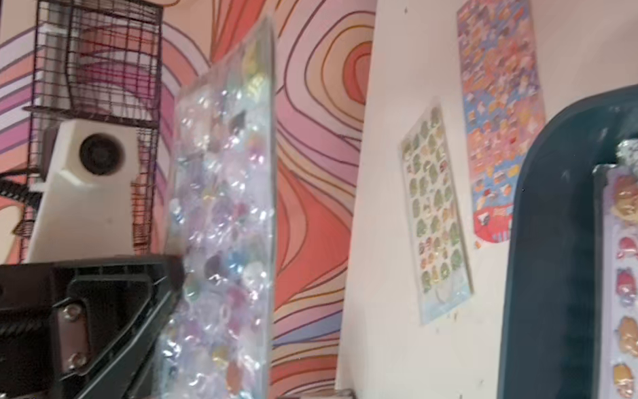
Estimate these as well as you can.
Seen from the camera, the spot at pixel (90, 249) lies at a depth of 27.9 cm.
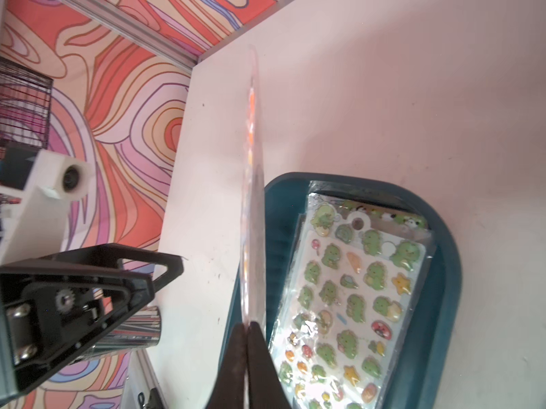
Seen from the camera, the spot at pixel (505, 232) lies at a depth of 16.5 cm.
